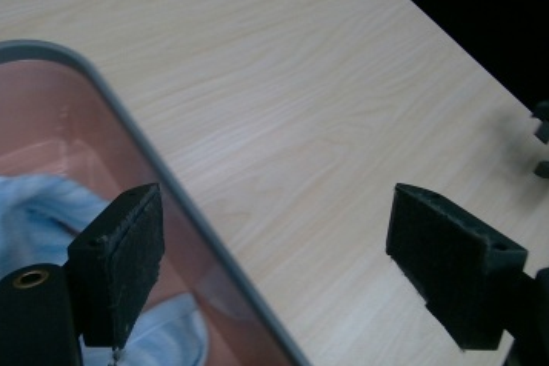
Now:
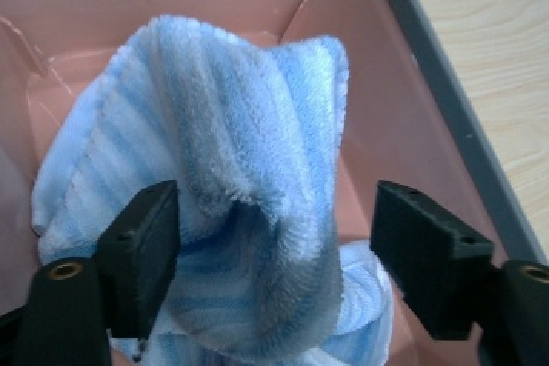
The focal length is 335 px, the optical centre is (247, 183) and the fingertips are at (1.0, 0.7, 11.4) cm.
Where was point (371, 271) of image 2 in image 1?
[182, 329]
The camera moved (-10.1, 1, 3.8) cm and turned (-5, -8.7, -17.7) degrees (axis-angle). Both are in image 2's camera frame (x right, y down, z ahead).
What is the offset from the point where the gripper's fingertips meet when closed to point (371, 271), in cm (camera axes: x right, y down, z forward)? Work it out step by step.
In image 1: (182, 329)
Lens distortion: small
Corrected for the turn = (182, 329) rotated by (5, 8.7, 17.7) degrees = (200, 275)
Parallax in x = 200 - 371 = -171 px
Pixels from centre = 200 - 247 = -47 px
Depth = (focal length * move right - pixels from centre * move ahead) / parallax = (335 * (-10.1) - (-47) * 3.8) / (-171) = (-3383.5 - (-178.6)) / (-171) = -3204.9 / (-171) = 18.7 cm
Right of the camera = (x - centre x) * depth / focal length = (371 - 247) * 18.7 / 335 = 6.9 cm
Down from the camera = (y - centre y) * depth / focal length = (271 - 183) * 18.7 / 335 = 4.9 cm
Offset = (right, down, depth) - fingertips = (6.9, 4.9, 18.7) - (1.0, 0.7, 11.4) = (5.9, 4.2, 7.3) cm
Would the fingertips close on that exact spot? no
